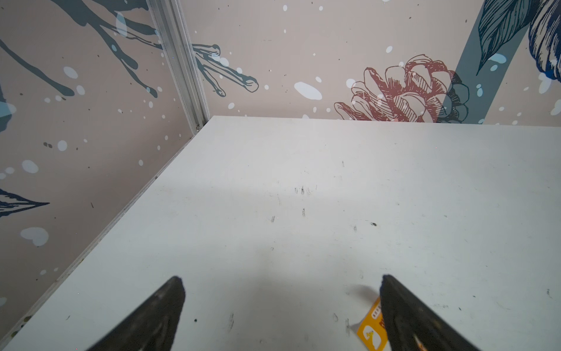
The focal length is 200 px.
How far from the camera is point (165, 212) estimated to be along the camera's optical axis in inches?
10.44

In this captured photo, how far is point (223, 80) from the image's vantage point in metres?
0.455

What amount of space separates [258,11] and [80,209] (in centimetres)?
41.9

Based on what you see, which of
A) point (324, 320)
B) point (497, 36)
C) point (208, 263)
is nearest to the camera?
point (324, 320)

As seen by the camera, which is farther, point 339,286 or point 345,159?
point 345,159

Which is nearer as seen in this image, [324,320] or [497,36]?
[324,320]

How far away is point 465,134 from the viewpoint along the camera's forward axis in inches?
14.45

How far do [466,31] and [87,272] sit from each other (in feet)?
2.092

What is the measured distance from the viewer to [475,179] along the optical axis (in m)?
0.283

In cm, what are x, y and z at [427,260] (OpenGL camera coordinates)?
(15.0, -8.1, -20.4)

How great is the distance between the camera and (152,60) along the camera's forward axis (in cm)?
37.3

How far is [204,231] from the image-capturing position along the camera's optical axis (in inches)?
9.53

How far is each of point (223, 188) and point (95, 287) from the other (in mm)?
163

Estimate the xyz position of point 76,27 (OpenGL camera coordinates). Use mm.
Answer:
(-267, 181, -255)

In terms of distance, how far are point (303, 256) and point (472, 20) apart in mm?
461

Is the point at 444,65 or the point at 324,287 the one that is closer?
the point at 324,287

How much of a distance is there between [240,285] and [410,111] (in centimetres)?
46.1

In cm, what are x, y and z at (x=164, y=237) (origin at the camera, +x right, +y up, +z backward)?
(-13.8, -6.9, -23.7)

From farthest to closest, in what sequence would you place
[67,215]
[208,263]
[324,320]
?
[67,215], [208,263], [324,320]

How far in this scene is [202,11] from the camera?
0.380m

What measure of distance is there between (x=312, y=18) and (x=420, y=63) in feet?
0.731

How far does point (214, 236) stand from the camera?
0.236 m

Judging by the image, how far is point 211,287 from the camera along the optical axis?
194 mm
